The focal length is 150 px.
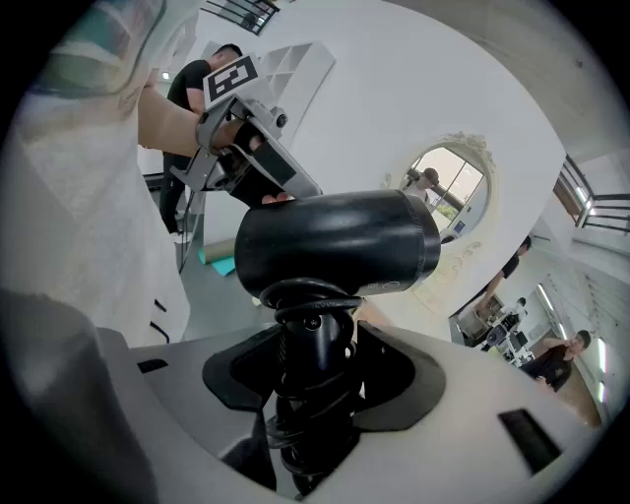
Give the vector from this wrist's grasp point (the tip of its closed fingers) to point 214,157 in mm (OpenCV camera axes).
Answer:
(-113, -158, 26)

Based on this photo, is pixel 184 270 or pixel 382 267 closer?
pixel 382 267

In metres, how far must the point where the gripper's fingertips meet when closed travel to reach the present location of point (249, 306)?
1.081

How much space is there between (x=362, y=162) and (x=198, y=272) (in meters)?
1.427

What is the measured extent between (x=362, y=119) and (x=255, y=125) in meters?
0.980

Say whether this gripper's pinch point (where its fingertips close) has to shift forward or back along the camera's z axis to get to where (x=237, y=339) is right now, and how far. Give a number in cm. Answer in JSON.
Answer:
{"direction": "back", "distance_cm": 3.5}

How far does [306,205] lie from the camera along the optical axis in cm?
10.1

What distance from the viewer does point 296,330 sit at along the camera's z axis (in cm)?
9.2

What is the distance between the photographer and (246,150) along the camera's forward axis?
13.1 centimetres

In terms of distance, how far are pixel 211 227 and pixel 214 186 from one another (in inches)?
48.63

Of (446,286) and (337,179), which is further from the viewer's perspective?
(337,179)

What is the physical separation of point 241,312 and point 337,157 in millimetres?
1248

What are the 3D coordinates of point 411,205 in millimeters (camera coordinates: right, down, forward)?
(67, -33, 95)

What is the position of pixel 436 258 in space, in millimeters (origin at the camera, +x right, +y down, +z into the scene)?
(85, 6, 92)

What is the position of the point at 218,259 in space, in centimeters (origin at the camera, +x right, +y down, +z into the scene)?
(-86.9, 7.9, 113.0)

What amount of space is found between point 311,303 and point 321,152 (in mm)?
1131

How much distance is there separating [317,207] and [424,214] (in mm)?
78

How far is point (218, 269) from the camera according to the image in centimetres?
107.4

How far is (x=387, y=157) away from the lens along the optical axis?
714 mm

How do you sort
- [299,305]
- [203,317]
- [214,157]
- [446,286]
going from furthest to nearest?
[203,317] > [446,286] > [214,157] > [299,305]

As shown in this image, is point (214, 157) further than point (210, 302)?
No

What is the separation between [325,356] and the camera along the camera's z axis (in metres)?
0.086

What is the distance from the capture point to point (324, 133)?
901 mm

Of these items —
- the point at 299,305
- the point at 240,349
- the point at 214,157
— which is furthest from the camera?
the point at 214,157

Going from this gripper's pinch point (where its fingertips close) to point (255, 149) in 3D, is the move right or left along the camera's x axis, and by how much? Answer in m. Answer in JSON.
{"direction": "left", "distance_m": 0.056}

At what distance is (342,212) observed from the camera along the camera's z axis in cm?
9.5

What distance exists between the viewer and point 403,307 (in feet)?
1.753
